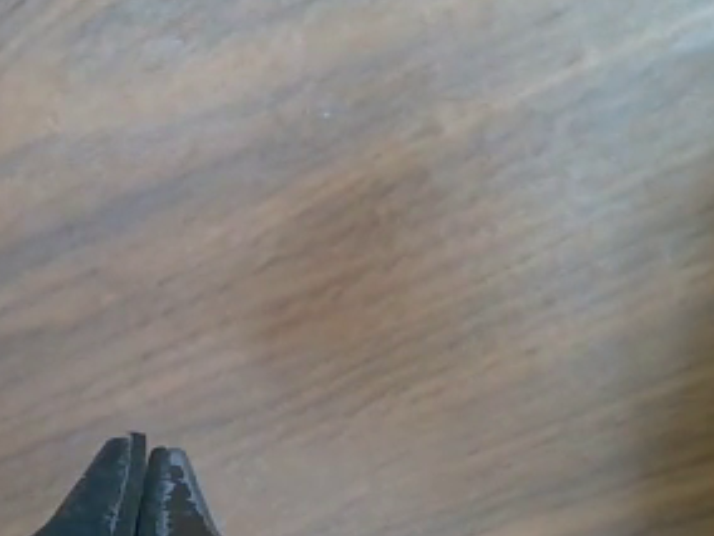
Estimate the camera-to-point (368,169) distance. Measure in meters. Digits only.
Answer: 0.203
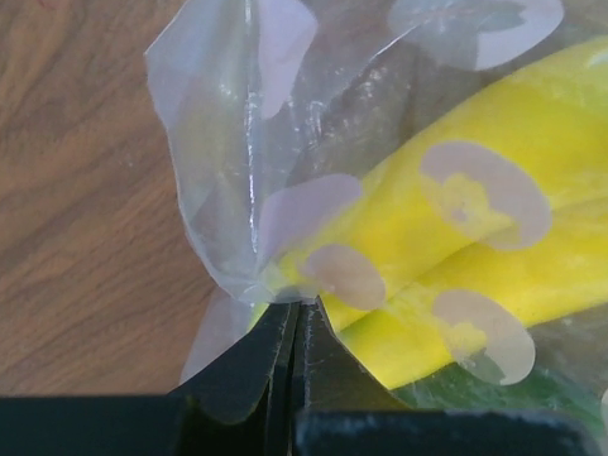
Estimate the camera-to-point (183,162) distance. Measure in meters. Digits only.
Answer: 0.178
